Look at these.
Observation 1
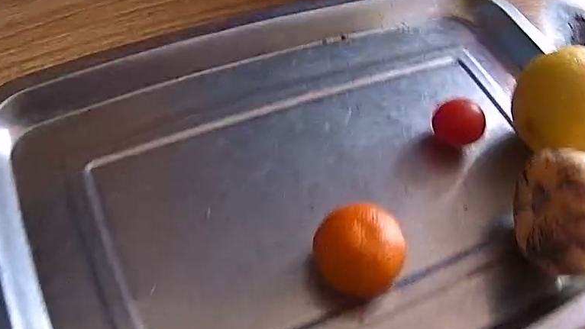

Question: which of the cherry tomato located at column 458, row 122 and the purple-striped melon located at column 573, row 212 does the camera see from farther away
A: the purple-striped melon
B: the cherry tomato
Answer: B

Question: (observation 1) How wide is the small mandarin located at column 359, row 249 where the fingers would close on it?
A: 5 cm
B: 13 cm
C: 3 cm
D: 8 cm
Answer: C

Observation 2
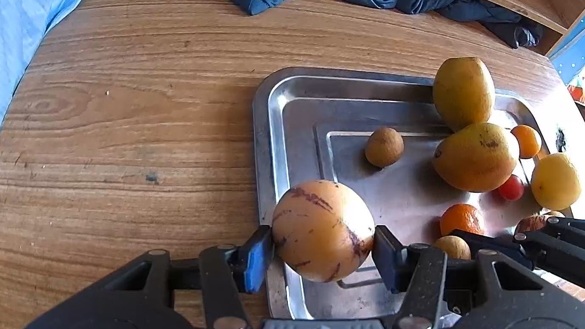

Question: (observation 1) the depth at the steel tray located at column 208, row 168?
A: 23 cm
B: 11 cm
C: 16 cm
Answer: A

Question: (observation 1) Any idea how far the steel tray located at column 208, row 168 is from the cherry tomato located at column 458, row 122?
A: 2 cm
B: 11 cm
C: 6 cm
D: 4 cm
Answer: B

